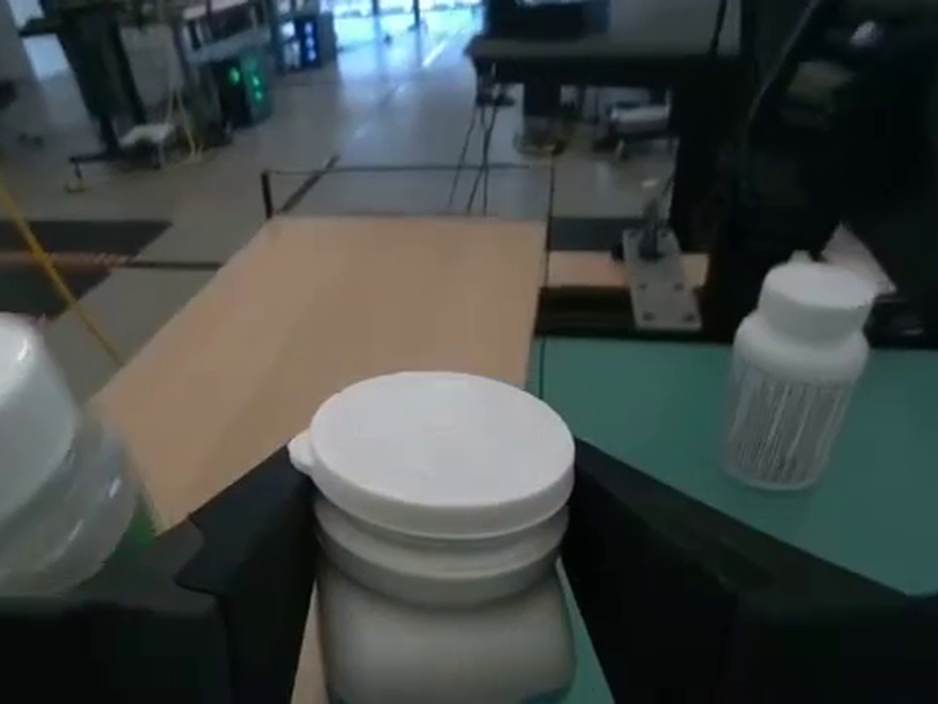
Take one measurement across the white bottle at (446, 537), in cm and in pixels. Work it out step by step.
True size ≈ 3.3 cm
Endpoints: (319, 537), (561, 537)
Size in the image = 561 - 319 = 242 px
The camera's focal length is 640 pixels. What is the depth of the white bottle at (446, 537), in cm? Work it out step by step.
Depth = focal length · true size / size in the image = 640 · 3.3 / 242 = 8.7 cm
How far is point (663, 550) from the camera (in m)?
0.069
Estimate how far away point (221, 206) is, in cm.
319.2
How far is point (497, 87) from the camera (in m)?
1.037
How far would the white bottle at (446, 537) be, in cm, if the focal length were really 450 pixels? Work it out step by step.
Depth = focal length · true size / size in the image = 450 · 3.3 / 242 = 6.1 cm
